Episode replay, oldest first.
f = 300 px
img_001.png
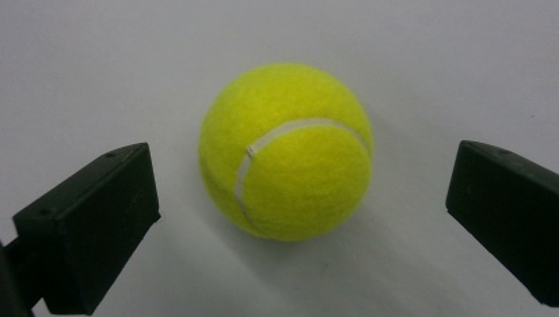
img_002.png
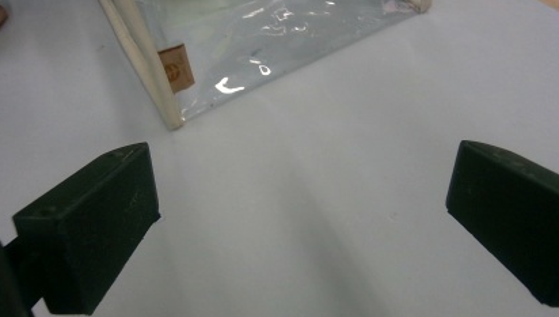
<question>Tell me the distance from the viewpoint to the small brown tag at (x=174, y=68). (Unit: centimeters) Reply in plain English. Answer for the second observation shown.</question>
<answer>18.2 centimetres, roughly.</answer>
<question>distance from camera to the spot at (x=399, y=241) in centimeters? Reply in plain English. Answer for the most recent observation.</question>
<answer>Maybe 17.2 centimetres.</answer>
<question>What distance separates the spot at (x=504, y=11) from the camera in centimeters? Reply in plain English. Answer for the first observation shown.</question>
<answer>It's about 18.1 centimetres away.</answer>
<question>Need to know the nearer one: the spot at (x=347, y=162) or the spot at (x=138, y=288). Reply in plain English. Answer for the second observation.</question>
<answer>The nearer one is the spot at (x=138, y=288).</answer>
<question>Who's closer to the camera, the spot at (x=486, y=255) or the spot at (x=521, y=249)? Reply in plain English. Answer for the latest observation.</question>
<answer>The spot at (x=521, y=249), I think.</answer>
